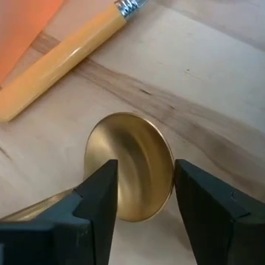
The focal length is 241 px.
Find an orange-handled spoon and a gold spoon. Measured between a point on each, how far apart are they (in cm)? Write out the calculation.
Orange-handled spoon: at (60, 55), depth: about 13.3 cm
Gold spoon: at (130, 165), depth: about 10.8 cm
Difference across the image: about 6.9 cm
Depth difference = 13.3 - 10.8 = 2.5 cm
Straight-line distance = sqrt(difference across the image^2 + depth difference^2) = sqrt(6.9^2 + 2.5^2) = 7.3 cm
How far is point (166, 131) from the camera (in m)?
0.119
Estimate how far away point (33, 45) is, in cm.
14.9
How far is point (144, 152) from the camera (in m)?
0.107
